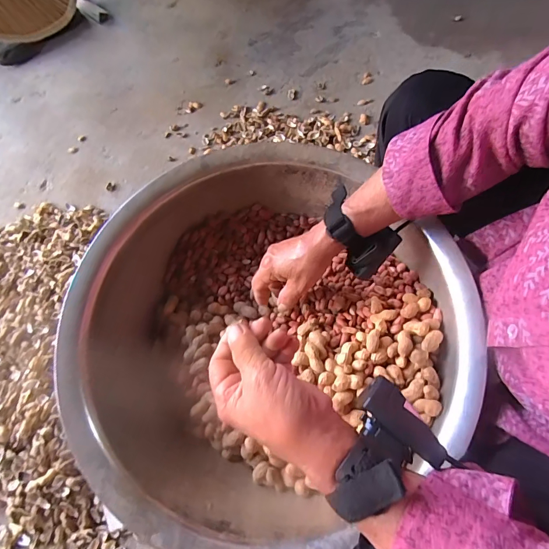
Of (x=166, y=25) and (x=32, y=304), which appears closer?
(x=32, y=304)

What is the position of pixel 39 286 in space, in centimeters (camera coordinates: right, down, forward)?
(-44.5, 2.0, 73.2)

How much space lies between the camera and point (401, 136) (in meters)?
0.365

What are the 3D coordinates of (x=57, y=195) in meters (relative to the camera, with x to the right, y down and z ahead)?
(-0.491, -0.182, 0.858)

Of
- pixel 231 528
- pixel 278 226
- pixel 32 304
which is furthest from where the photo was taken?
pixel 32 304

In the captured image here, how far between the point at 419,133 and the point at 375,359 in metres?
0.243

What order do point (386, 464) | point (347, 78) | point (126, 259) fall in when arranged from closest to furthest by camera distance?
point (386, 464)
point (126, 259)
point (347, 78)

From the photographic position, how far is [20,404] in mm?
661

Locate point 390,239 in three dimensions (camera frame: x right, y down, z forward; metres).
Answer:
(0.131, -0.040, 0.404)

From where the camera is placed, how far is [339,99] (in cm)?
82.6

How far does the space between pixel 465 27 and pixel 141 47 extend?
2.668 ft

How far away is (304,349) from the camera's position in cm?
43.3

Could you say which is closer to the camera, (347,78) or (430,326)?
(430,326)

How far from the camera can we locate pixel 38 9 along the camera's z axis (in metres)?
0.792

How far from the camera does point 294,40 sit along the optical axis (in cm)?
88.6

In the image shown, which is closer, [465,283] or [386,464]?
[386,464]

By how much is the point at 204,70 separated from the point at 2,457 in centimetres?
90.9

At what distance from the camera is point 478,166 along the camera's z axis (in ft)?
1.056

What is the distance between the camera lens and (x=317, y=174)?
19.08 inches

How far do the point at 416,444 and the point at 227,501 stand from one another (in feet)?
0.768

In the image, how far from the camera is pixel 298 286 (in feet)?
1.382

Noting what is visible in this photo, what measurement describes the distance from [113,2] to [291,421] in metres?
1.240

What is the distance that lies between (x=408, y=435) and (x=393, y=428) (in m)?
0.012
